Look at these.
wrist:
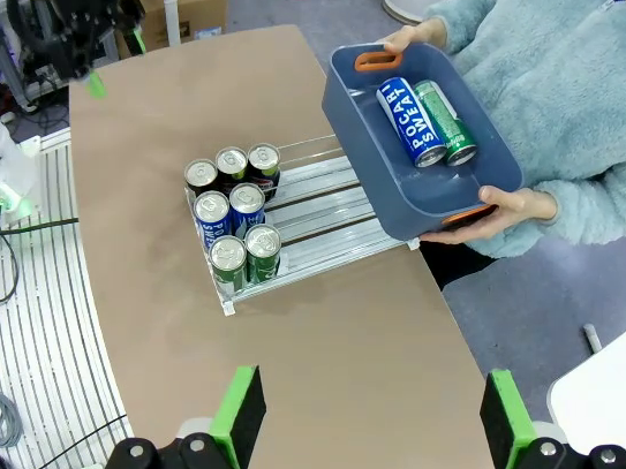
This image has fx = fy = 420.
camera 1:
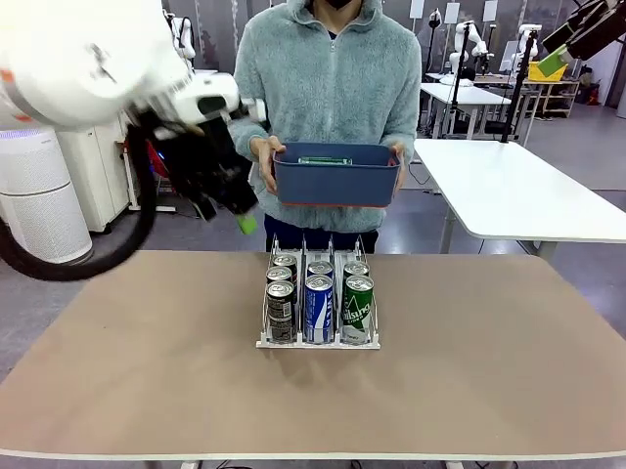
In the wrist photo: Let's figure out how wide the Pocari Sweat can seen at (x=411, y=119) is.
roughly 4.8 centimeters
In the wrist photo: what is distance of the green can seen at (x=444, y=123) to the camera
roughly 56.6 centimeters
